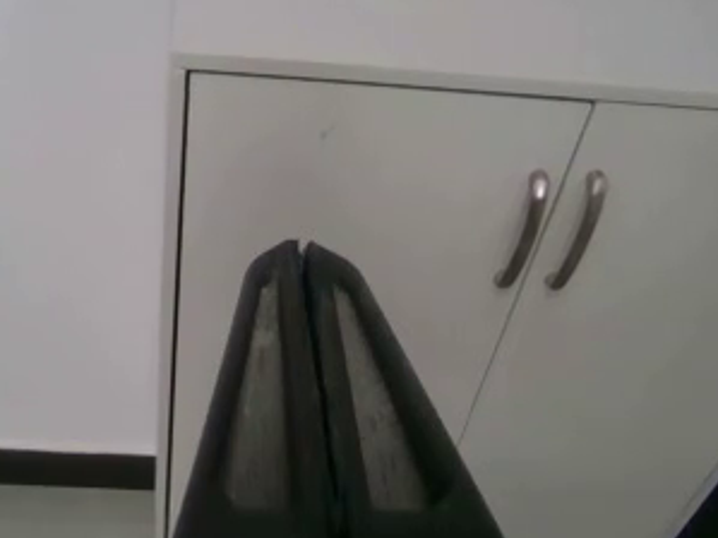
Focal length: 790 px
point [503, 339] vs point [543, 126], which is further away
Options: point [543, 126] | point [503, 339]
point [503, 339]
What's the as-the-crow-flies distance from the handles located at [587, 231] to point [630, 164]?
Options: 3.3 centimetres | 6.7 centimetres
3.3 centimetres
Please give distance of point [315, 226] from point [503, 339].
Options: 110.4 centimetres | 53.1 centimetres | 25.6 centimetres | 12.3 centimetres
12.3 centimetres
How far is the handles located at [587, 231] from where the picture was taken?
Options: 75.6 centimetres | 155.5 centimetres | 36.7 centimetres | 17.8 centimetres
36.7 centimetres
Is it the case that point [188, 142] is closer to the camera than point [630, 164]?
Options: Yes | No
Yes
